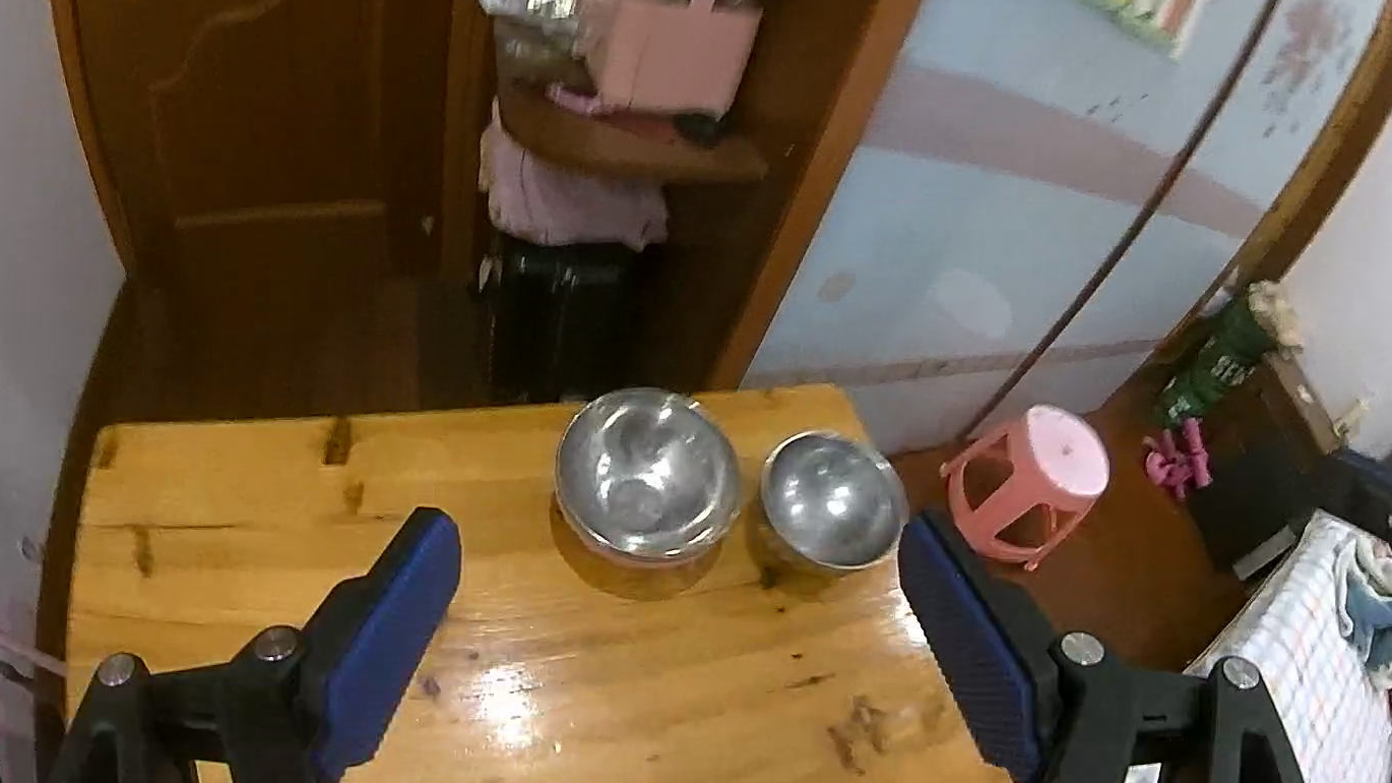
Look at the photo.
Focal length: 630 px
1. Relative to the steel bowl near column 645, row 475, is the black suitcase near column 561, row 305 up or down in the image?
up
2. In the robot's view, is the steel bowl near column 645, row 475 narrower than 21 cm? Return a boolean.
true
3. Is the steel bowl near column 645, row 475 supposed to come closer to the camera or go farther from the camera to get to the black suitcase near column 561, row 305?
farther
